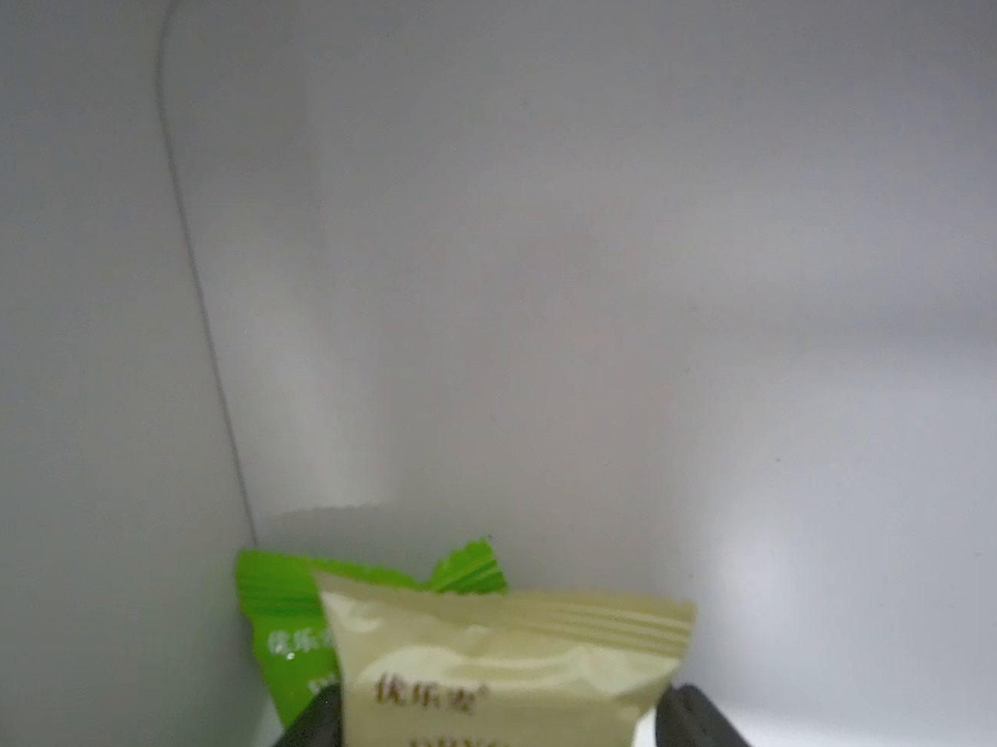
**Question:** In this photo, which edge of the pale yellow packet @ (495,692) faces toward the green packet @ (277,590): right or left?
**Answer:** left

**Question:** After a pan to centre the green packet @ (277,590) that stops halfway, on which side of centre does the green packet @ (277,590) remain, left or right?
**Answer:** left

